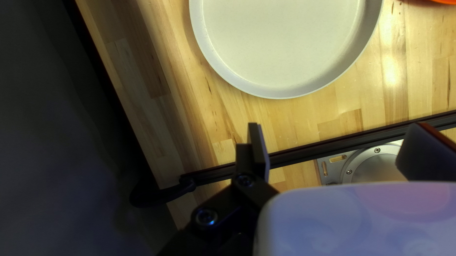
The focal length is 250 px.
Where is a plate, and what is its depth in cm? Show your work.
Pixel: (281, 45)
Edges: (201, 49), (363, 49)
Apparent span = 363 − 201 = 162 px
Real span ≈ 22.3 cm
Depth = focal length × real span / apparent span = 250 × 22.3 / 162 = 34.4 cm
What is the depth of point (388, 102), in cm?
38.9
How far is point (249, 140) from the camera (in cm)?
12.5
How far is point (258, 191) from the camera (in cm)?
9.7
